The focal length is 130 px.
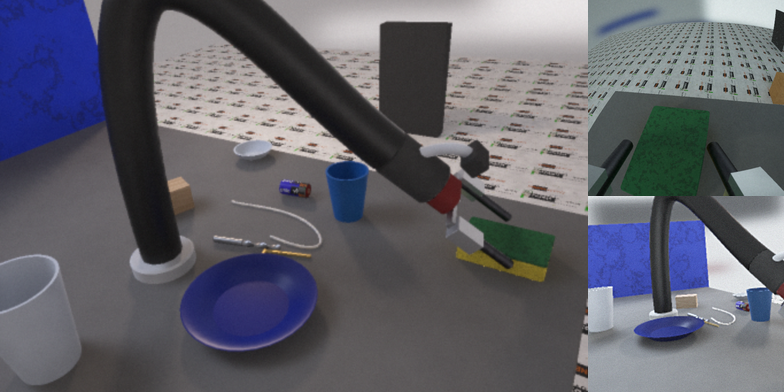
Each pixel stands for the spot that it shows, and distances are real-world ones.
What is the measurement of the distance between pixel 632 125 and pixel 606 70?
2.422 metres

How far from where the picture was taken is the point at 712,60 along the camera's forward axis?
1.790 m

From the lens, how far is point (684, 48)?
85.77 inches

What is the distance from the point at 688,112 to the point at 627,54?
2675 millimetres

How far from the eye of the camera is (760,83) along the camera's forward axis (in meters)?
1.373

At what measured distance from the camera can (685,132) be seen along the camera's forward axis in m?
0.123

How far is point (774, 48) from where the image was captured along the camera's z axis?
204.5 cm

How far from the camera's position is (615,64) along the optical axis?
2.106 meters

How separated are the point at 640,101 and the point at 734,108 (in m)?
0.149

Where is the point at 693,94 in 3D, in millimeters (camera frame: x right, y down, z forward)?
(77, -41, 1348)

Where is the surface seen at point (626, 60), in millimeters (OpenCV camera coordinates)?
(-1144, -736, 2160)

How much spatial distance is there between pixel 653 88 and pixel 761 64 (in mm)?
1613

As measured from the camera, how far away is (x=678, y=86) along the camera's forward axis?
4.763ft

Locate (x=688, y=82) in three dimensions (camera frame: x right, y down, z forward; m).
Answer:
(0.032, -0.181, 1.486)

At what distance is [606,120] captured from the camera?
176 millimetres

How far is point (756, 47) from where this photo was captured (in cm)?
205.8

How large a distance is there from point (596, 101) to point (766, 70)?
2.455 m
